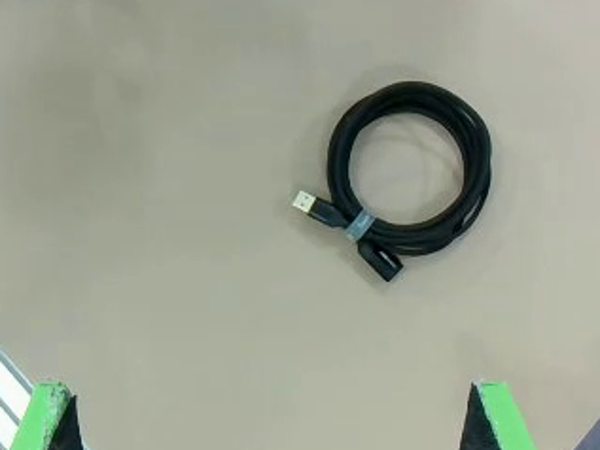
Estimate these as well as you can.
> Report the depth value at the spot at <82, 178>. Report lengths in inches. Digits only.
19.0
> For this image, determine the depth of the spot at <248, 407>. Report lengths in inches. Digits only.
17.9
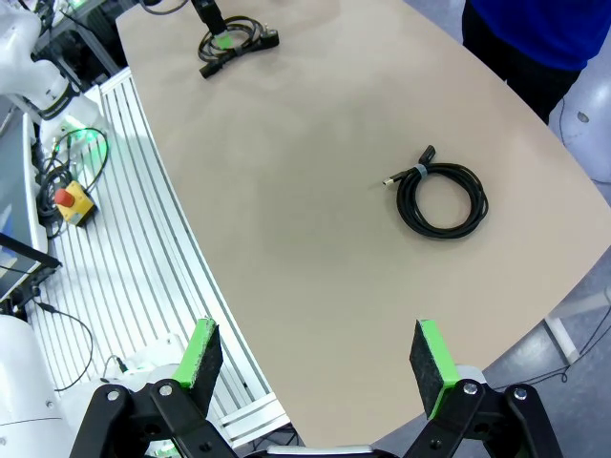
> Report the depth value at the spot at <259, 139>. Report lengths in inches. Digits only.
21.1
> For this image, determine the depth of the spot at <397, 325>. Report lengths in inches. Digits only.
16.5
